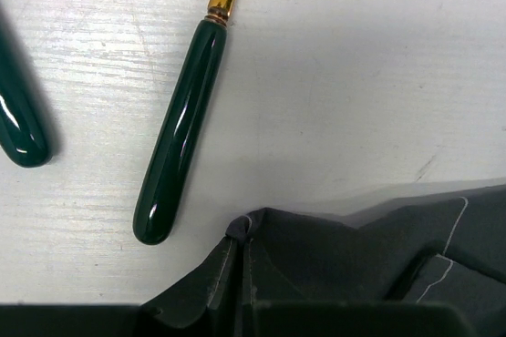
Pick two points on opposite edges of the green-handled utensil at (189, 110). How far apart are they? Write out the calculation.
Physical size ≈ 1.2 cm
Endpoints: (169, 105), (203, 115)
Size in pixels = √((203 − 169)² + (115 − 105)²) = 35 px
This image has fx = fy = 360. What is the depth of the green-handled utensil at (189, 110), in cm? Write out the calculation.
Distance = focal length × physical size ÷ size in pixels = 360 × 1.2 ÷ 35 = 12.3 cm
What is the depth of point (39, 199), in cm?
13.2
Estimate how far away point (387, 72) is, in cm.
13.1
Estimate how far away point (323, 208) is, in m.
0.145
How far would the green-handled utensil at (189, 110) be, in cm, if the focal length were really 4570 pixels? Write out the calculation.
Distance = focal length × physical size ÷ size in pixels = 4570 × 1.2 ÷ 35 = 156.7 cm
